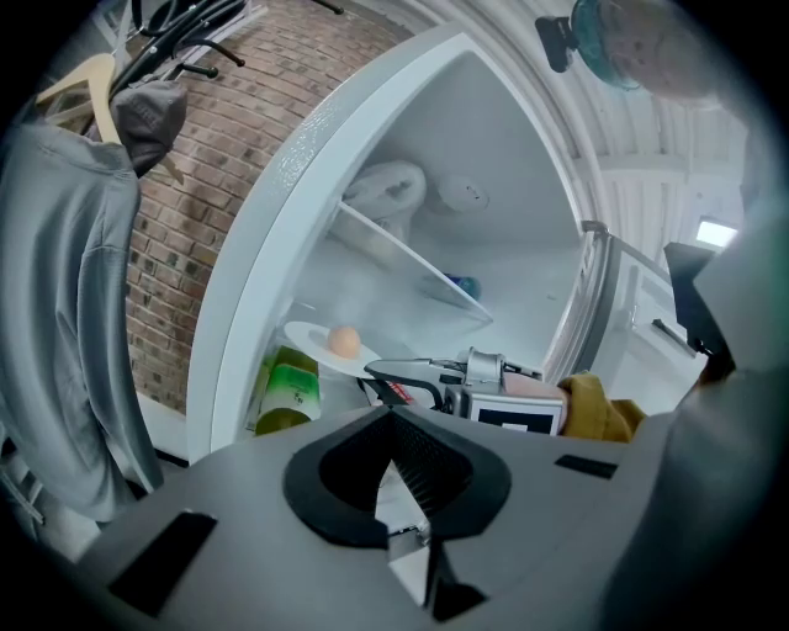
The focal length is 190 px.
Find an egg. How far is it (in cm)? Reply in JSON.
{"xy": [343, 338], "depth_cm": 23.8}
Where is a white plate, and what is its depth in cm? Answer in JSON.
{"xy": [311, 338], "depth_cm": 23.1}
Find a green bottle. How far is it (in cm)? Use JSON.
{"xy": [291, 399], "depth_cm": 22.1}
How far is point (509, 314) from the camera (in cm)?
38.7
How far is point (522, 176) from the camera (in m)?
0.24
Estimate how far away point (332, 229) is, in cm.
39.2
